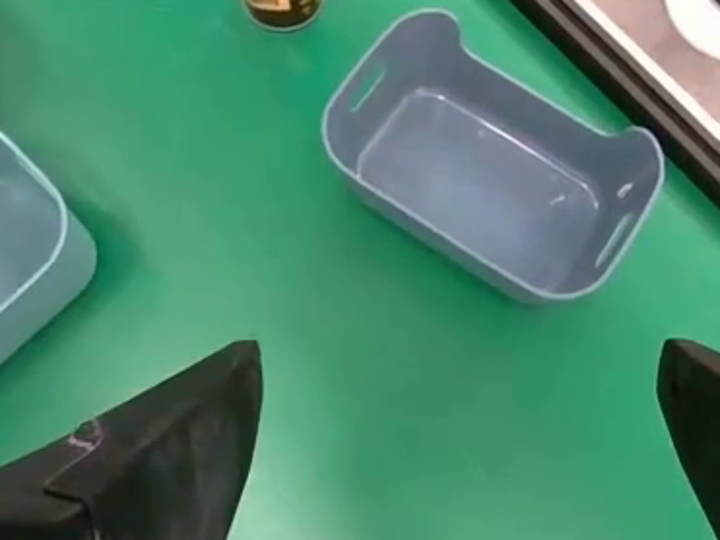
Question: Camera distance of the spot at (490, 26)? Round it.
Answer: 0.39 m.

Question: If I'm looking through this camera, how far away is the spot at (643, 294)? Round it.
Answer: 0.34 m.

Question: Camera-to-spot at (264, 245) range? Round it.
Answer: 0.35 m.

Question: For this image, determine the depth of the spot at (173, 288). Round it.
Answer: 0.35 m.

